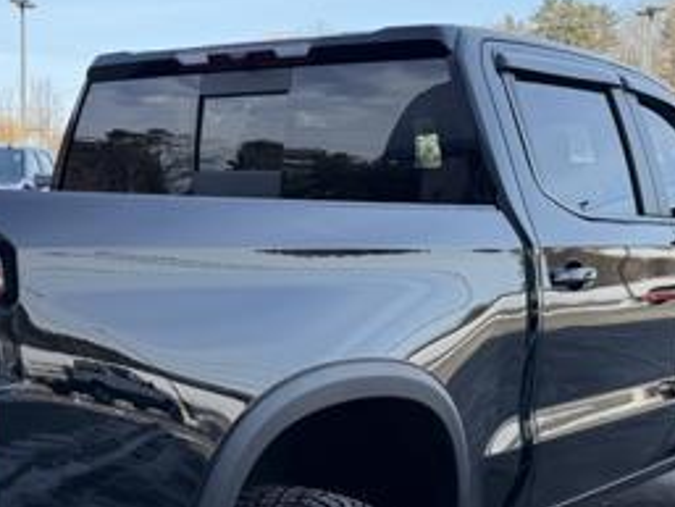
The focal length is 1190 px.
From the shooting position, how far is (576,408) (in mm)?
3648

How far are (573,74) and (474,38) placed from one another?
534mm

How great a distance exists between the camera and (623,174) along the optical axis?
4092 mm

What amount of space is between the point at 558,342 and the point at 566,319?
8 centimetres

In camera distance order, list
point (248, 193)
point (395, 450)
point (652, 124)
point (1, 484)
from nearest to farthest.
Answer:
1. point (1, 484)
2. point (395, 450)
3. point (248, 193)
4. point (652, 124)

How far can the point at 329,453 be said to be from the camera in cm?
302

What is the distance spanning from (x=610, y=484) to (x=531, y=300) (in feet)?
3.19

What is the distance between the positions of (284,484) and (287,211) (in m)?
0.73

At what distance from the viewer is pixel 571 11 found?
73804 mm

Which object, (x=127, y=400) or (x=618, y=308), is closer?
(x=127, y=400)

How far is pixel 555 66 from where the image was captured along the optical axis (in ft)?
12.5

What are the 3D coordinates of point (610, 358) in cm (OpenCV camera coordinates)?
(84, 33, 379)

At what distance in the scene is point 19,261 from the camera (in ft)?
6.33

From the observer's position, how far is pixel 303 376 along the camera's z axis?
2.49 metres

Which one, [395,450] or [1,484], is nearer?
[1,484]

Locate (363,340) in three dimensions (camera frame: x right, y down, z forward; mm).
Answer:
(57, 196, 2690)

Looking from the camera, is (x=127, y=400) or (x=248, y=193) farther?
(x=248, y=193)

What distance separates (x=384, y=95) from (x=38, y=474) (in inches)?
75.2

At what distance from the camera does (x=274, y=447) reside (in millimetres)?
2693

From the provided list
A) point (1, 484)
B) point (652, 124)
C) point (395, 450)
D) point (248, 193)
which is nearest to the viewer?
point (1, 484)

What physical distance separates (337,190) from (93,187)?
1008mm

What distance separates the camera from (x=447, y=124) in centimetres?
343

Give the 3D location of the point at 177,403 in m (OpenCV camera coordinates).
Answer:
(-0.30, 0.28, 2.20)
